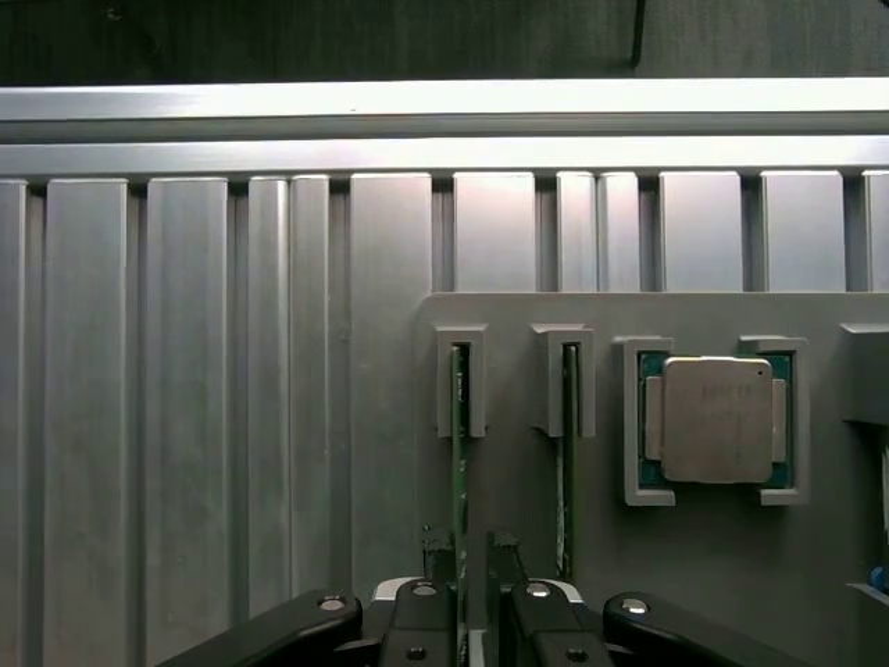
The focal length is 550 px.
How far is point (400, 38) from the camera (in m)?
1.074
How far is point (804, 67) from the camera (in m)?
1.087
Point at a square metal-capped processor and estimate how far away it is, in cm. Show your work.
Pixel: (717, 396)
Endpoints: (716, 357), (716, 482)
Apparent span = 482 - 357 = 125 px
Actual span ~ 4.3 cm
Distance from the camera = focal length * actual span / apparent span = 550 * 4.3 / 125 = 18.9 cm
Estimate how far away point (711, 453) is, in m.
0.185
